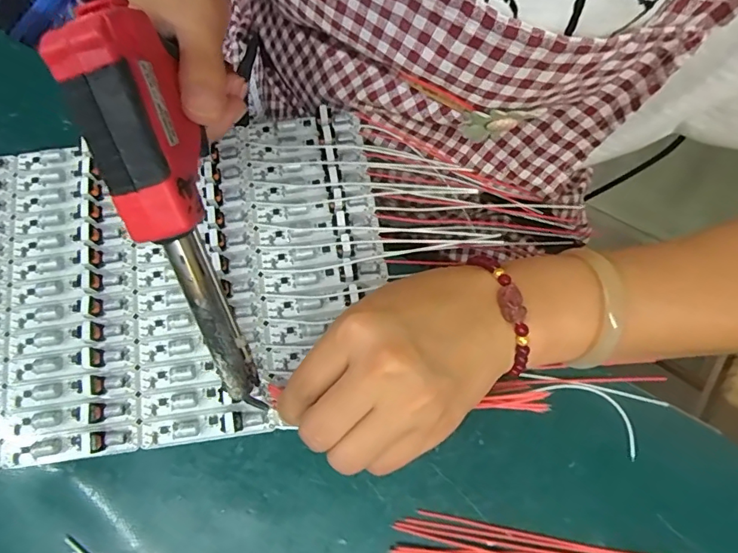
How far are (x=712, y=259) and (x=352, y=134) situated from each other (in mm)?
206

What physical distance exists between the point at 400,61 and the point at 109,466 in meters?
0.259

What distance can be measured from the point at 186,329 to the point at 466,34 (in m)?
0.207

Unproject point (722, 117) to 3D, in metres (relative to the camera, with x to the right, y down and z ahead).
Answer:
(0.192, -0.088, 0.282)

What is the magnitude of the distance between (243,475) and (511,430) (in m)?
0.148

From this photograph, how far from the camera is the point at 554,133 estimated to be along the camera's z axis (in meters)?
0.290

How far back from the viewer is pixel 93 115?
16.5 centimetres

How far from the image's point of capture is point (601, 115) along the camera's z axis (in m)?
0.268

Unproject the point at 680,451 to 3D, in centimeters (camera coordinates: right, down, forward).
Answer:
(16.5, 9.4, 27.2)

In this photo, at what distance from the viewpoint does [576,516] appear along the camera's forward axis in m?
0.263

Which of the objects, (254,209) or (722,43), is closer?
(722,43)

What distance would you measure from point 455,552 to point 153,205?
0.743 feet

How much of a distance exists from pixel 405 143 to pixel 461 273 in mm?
125

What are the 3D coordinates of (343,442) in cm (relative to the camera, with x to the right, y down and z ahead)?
(-1.2, 7.2, 20.6)

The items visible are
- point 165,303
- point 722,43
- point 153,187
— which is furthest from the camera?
point 165,303

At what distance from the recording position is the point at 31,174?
0.287 meters

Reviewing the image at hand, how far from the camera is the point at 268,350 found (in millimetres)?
271

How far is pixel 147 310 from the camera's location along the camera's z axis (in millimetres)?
269

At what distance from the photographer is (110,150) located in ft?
0.556

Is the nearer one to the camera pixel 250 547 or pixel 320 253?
pixel 250 547

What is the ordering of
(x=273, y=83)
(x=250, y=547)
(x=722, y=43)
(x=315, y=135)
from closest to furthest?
(x=722, y=43), (x=250, y=547), (x=315, y=135), (x=273, y=83)

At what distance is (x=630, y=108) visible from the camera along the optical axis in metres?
0.252

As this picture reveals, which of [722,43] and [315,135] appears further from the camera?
[315,135]
